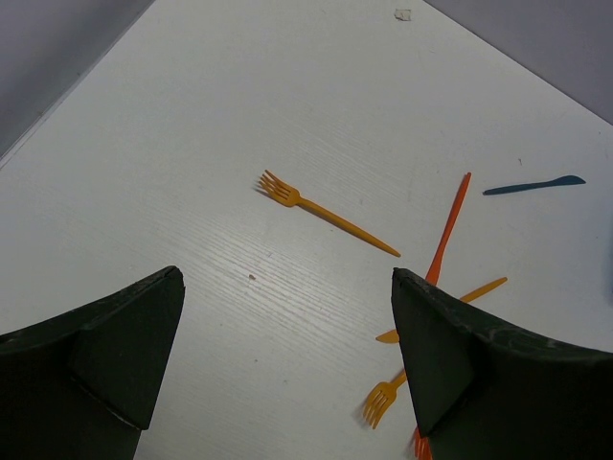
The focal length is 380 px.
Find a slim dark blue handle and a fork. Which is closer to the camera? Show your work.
Slim dark blue handle: at (567, 179), depth ≈ 53.1 cm
Fork: at (381, 397), depth ≈ 37.4 cm
Comparison: 37.4 < 53.1
Closer to the camera: fork
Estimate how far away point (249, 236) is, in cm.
38.6
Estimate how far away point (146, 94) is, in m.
0.399
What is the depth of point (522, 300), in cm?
45.3
